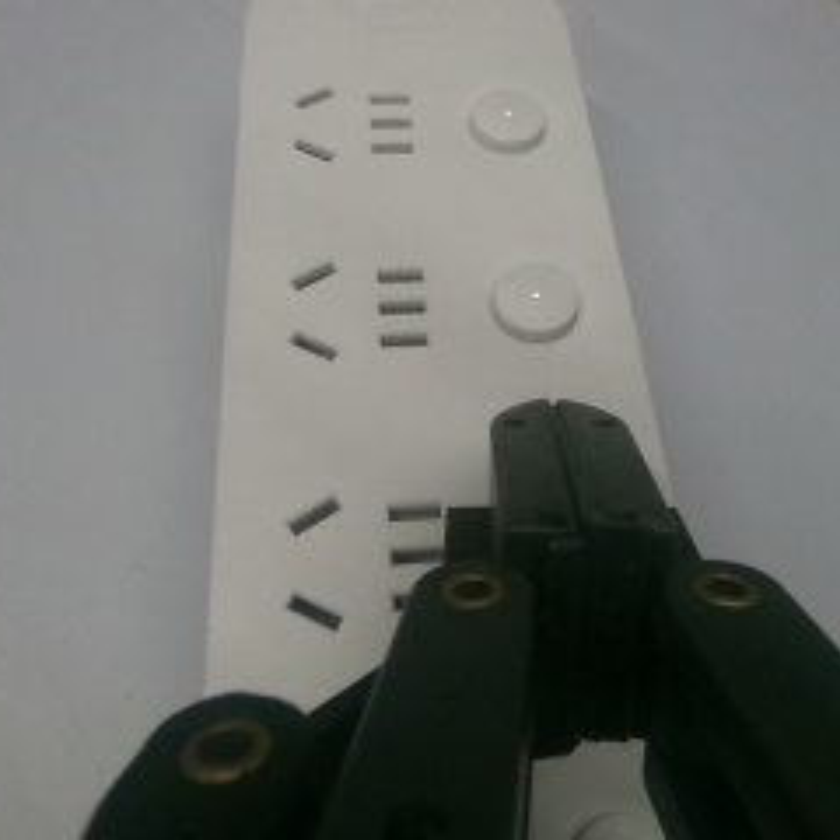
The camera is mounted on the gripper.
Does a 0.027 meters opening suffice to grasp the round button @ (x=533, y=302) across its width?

Yes

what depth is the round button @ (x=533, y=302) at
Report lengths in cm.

Its depth is about 12.5 centimeters.

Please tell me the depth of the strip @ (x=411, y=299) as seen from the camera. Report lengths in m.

Approximately 0.125 meters.

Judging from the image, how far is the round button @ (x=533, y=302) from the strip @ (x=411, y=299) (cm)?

Straight line: 2.0 centimeters.

